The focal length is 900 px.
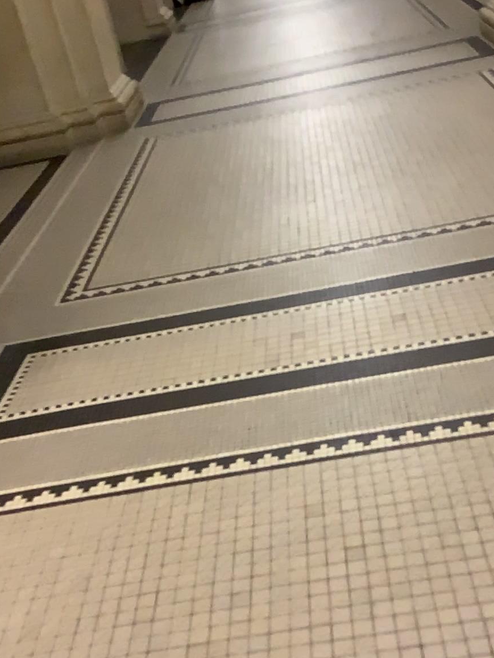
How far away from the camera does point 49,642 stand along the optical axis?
200 cm

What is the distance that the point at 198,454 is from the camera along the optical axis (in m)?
2.54

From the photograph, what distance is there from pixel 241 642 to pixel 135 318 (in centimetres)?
180

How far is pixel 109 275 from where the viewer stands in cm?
393

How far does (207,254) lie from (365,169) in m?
1.08

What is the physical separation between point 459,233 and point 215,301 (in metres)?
1.02

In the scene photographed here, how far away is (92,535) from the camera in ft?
7.60

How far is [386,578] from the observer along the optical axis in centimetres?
195

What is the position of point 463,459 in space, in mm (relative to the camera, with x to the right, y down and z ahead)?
(552, 332, 2269)

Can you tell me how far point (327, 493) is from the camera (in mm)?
2258

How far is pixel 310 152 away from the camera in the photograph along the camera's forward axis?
195 inches

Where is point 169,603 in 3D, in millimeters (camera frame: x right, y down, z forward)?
(-174, 618, 2027)

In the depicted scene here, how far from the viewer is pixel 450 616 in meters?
1.81

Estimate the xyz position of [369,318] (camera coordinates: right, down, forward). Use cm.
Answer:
(42, -4, 309)

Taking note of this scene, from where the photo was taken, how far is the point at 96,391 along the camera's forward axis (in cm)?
302
